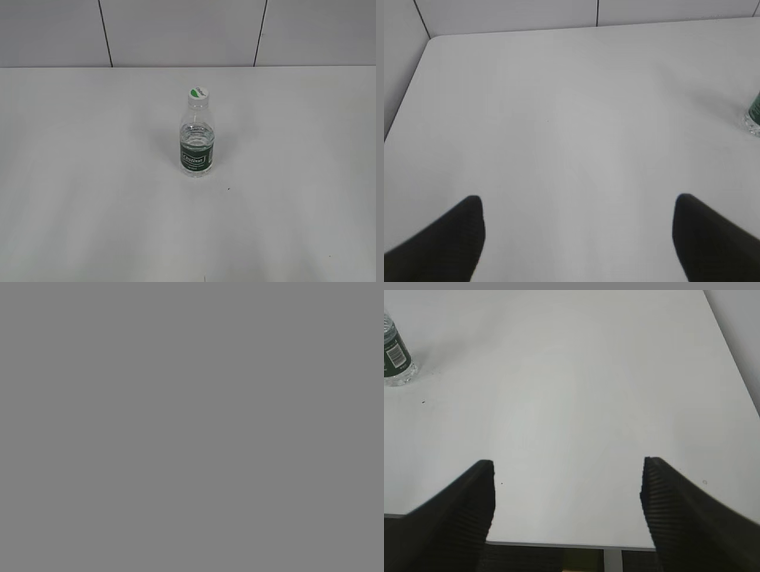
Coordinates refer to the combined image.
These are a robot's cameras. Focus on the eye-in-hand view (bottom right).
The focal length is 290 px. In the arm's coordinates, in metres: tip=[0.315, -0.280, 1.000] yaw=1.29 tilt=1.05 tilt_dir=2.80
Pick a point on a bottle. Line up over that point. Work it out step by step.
Bottle: at (395, 355)
Going straight down, the gripper lands at: (544, 570)
Gap right in the picture ≈ -0.217 m
Gap up in the picture ≈ 0.264 m
Picture right, in the arm's axes = (cos(yaw), sin(yaw)) = (cos(1.29), sin(1.29)) = (0.277, 0.961)
Picture up, in the arm's axes = (-sin(yaw), cos(yaw)) = (-0.961, 0.277)
Move = gap right × picture right + gap up × picture up = -0.217 × (0.277, 0.961) + 0.264 × (-0.961, 0.277) = (-0.314, -0.135) m
Target = tip + move = (0.315, -0.280) + (-0.314, -0.135) = (0.001, -0.415) m
Length of the move = √((-0.314)² + (-0.135)²) = 0.342 m
Lined up before the move (within 0.02 m)? 0.342 ≥ 0.02, so no
